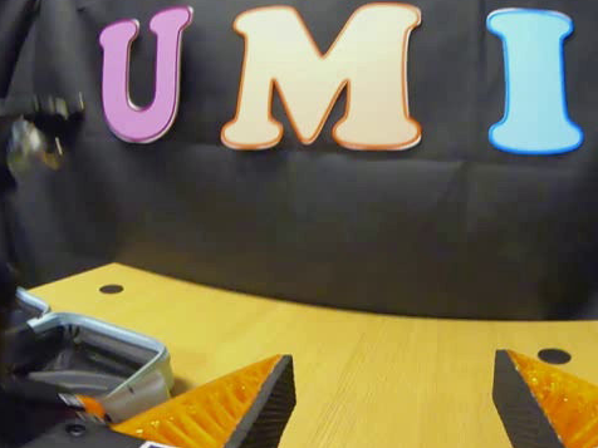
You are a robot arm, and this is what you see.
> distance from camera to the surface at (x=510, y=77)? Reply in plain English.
617 mm or so.
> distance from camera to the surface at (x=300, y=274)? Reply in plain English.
803 mm or so.
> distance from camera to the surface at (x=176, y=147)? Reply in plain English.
815 mm or so.
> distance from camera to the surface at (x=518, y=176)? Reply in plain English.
646 mm or so.
